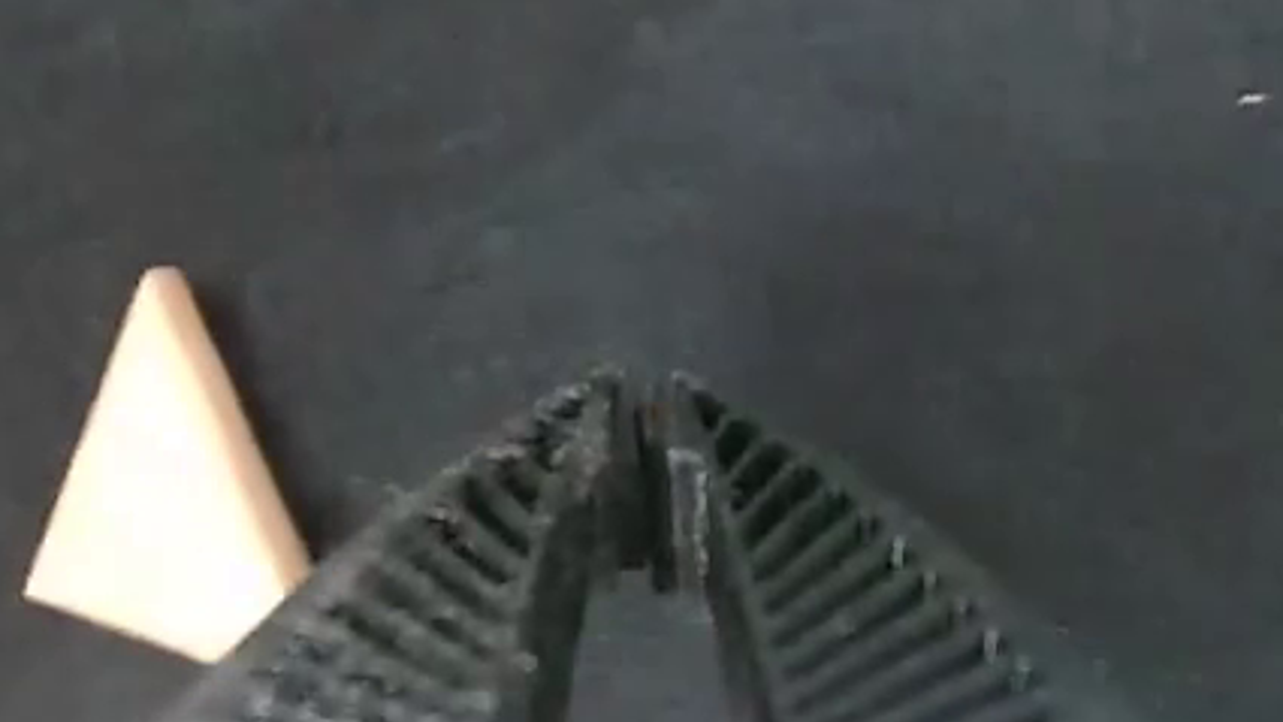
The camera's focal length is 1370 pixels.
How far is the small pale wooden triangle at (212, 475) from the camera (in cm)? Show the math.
Actual size ~ 2.3 cm
Endpoints: (82, 426), (285, 503)
Size in pixels = sqrt((285 - 82)**2 + (503 - 426)**2) = 217 px
Depth = focal length * actual size / size in pixels = 1370 * 2.3 / 217 = 14.5 cm
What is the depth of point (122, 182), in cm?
15.0
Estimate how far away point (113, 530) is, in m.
0.146
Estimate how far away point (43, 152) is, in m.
0.150
